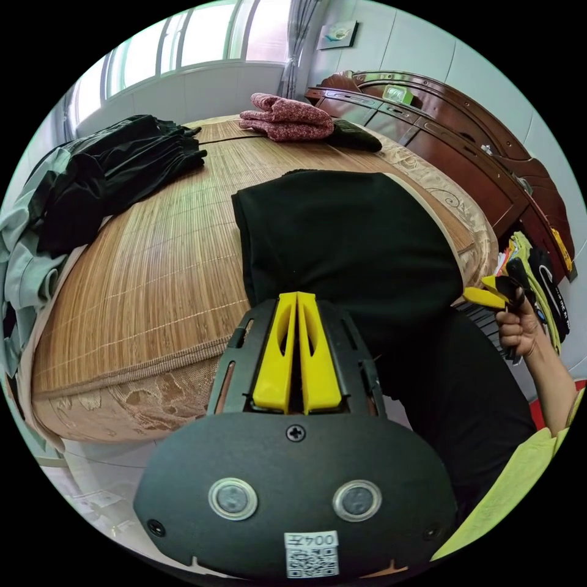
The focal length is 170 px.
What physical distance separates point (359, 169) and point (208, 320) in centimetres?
62.0

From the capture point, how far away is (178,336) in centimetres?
15.5

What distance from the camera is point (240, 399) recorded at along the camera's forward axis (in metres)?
0.06

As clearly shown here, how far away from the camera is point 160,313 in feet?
0.54

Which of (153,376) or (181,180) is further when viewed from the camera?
(181,180)

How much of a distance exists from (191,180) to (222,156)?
17.7cm

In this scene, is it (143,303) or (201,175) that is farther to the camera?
(201,175)

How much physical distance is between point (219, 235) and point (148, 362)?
191mm

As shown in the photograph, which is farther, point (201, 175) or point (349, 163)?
point (349, 163)

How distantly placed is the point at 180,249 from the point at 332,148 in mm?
720

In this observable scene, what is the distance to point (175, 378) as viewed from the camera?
139 mm

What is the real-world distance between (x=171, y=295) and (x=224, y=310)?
0.07 metres

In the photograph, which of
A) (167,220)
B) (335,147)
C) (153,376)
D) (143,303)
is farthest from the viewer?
(335,147)

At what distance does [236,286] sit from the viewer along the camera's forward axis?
193 mm

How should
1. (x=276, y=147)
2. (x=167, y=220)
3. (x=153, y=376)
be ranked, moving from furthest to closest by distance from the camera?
(x=276, y=147) > (x=167, y=220) > (x=153, y=376)

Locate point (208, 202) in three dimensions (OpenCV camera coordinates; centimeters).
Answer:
(-16.4, -18.0, 27.1)

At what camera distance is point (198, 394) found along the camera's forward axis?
0.470ft

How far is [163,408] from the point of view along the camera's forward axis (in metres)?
0.13

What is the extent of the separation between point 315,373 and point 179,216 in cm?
33.3

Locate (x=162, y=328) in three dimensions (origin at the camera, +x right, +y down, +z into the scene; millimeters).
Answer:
(-148, 33, 156)

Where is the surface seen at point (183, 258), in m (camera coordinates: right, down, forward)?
(-0.155, -0.055, 0.204)

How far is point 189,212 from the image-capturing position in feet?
0.83

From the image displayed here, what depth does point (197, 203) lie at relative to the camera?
0.881ft
